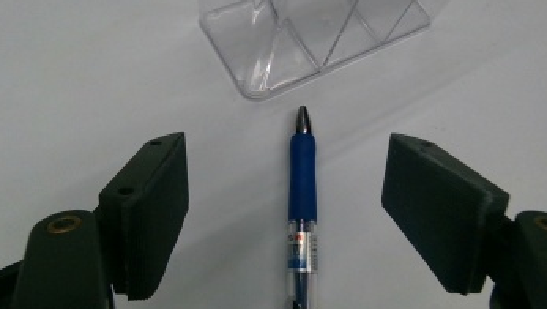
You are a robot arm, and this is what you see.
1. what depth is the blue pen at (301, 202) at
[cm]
14.3
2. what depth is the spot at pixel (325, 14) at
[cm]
19.3
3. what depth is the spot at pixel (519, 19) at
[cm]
21.3
